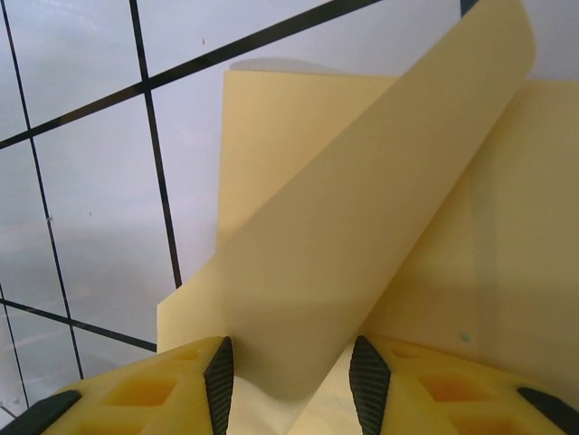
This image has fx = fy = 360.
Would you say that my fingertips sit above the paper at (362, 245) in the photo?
no
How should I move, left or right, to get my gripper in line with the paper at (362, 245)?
right
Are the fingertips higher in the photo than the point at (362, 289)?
no
